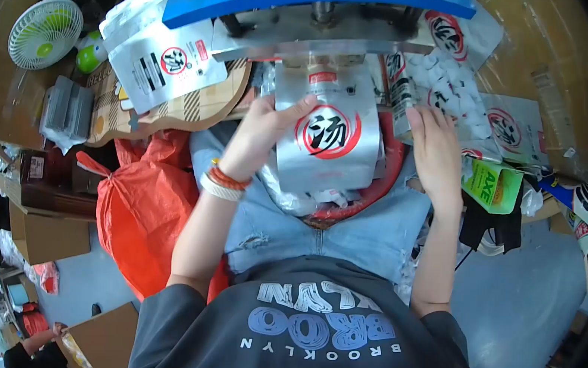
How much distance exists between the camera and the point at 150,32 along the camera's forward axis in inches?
10.92

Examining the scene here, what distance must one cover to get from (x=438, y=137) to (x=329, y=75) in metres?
0.159

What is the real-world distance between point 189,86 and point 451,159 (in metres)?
0.417

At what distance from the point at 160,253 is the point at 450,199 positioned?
50.2 cm

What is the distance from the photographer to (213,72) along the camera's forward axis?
0.338m

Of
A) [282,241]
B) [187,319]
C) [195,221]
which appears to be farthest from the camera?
[282,241]

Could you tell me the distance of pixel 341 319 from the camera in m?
0.245

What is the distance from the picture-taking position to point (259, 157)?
26.0cm

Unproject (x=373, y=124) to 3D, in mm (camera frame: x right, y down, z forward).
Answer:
(101, -73, 270)

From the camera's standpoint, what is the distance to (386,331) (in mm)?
215

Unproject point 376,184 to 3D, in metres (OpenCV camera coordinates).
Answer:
(0.215, 0.002, 0.568)

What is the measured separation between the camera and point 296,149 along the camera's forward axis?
277 mm

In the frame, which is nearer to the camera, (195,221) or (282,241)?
(195,221)

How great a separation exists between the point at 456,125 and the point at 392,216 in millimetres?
238

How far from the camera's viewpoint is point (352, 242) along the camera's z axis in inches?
18.38

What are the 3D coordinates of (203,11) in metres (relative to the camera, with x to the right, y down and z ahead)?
(-0.059, -0.117, 0.113)

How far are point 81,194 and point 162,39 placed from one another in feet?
5.028

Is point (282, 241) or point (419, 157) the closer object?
point (419, 157)

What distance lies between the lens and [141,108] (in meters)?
0.342

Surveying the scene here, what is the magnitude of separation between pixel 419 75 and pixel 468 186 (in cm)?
25.0

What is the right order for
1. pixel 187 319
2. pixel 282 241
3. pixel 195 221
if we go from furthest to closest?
1. pixel 282 241
2. pixel 195 221
3. pixel 187 319

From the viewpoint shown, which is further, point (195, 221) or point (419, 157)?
point (195, 221)

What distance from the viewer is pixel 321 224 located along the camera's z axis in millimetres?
549
